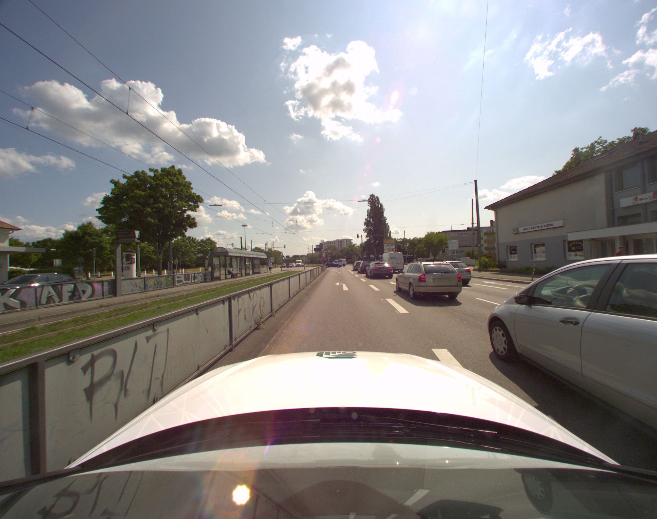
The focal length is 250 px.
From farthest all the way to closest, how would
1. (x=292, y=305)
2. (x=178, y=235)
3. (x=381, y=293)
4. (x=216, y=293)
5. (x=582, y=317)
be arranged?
(x=178, y=235) → (x=216, y=293) → (x=381, y=293) → (x=292, y=305) → (x=582, y=317)

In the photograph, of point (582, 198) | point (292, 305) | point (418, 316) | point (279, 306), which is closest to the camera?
point (418, 316)

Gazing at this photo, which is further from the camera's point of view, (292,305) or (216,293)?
(216,293)

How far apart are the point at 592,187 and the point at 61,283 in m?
29.4

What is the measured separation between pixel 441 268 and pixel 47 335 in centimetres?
1174

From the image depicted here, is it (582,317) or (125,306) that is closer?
(582,317)

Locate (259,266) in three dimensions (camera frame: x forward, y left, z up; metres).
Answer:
(34.62, 10.40, -1.12)

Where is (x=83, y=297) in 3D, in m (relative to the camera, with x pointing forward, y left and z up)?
(10.93, 11.09, -1.73)

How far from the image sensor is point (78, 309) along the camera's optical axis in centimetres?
901

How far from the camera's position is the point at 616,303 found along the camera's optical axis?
6.85ft

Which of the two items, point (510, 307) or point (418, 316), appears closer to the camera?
point (510, 307)

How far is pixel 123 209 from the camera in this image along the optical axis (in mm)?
23361

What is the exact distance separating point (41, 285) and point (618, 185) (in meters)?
29.4

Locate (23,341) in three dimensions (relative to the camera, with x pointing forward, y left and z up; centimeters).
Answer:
(550, 692, -184)

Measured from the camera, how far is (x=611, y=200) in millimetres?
15089

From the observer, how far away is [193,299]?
11.0m

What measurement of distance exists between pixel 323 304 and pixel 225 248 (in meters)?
17.0

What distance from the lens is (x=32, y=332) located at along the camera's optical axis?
6402 mm

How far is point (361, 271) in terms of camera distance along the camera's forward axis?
29912mm

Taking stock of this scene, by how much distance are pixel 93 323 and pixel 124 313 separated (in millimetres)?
1433

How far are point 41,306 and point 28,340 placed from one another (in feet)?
18.6

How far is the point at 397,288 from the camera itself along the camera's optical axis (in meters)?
12.3

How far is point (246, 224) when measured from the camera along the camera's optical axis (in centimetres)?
6594
